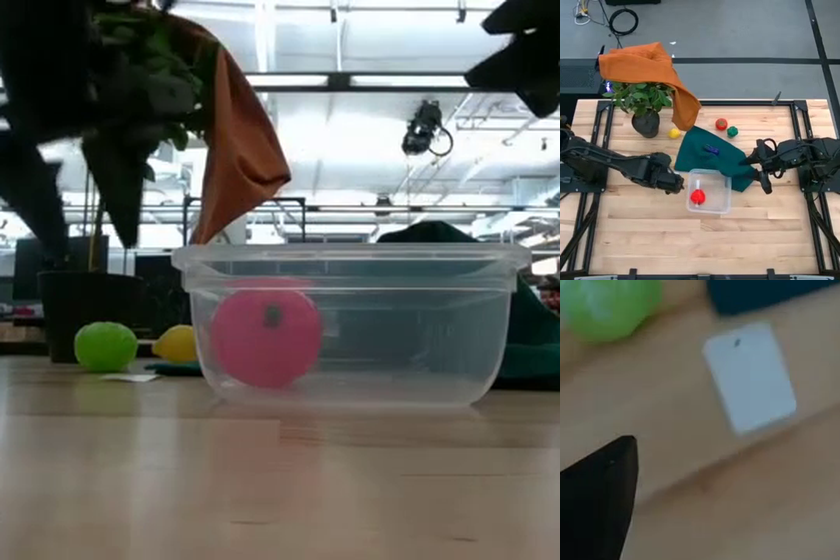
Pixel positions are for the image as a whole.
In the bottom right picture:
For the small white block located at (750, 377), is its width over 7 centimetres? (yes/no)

no

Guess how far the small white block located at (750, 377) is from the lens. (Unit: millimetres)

197 millimetres

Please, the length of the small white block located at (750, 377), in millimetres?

53 millimetres

